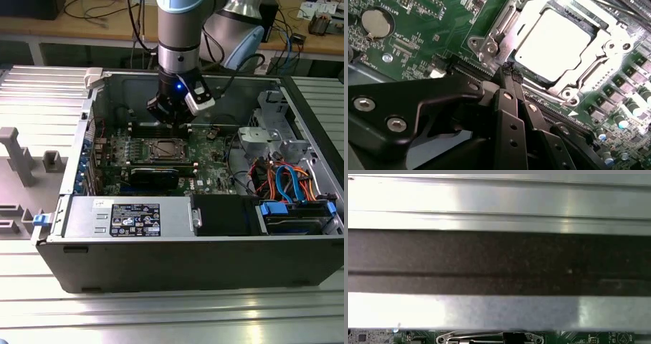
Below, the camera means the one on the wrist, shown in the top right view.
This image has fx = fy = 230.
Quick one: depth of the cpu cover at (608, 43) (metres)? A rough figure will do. approx. 0.15 m
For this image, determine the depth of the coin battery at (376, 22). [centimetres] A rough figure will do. approx. 16 cm
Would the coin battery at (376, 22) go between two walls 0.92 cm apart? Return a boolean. false
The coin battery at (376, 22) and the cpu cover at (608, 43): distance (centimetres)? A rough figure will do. approx. 16 cm
